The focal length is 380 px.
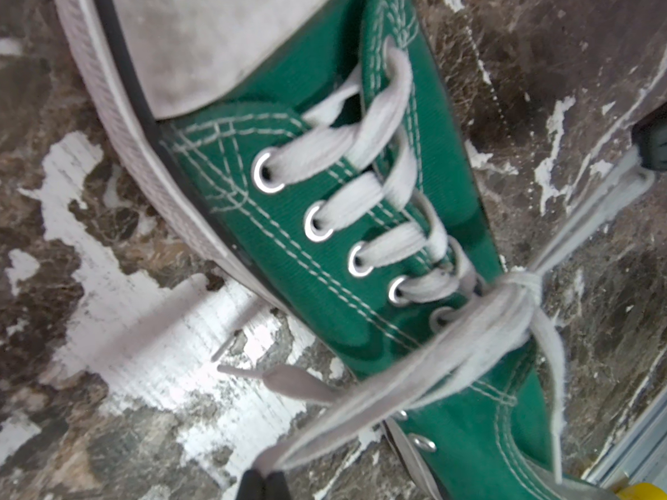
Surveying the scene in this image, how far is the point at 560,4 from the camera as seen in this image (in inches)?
7.46

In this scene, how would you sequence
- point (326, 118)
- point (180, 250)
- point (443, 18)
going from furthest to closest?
point (443, 18) > point (180, 250) > point (326, 118)

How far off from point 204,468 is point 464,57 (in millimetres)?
179

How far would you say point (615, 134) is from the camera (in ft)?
0.75

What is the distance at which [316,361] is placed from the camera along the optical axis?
5.90 inches

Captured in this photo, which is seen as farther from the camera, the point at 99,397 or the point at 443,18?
the point at 443,18

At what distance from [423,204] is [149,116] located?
73mm

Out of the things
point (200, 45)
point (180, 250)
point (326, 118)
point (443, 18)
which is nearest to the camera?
point (200, 45)

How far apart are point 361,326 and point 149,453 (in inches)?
3.34

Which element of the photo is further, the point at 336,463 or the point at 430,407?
the point at 336,463

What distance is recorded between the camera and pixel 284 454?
0.09 m

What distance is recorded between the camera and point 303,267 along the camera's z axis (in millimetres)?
96

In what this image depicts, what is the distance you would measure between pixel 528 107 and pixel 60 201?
19.2 cm

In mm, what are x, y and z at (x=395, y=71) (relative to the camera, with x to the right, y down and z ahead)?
(14, -41, 100)

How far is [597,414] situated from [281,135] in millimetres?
292

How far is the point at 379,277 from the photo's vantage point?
109 millimetres

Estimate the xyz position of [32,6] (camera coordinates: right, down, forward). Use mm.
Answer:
(-76, -58, 85)

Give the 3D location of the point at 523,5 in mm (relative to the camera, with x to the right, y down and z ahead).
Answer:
(74, -92, 178)

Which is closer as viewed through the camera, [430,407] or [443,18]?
[430,407]

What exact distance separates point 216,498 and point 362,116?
136 mm

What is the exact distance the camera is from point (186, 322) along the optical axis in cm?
11.8

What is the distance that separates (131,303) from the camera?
0.11 m

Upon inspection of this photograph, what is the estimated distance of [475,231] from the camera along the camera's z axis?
0.14 m
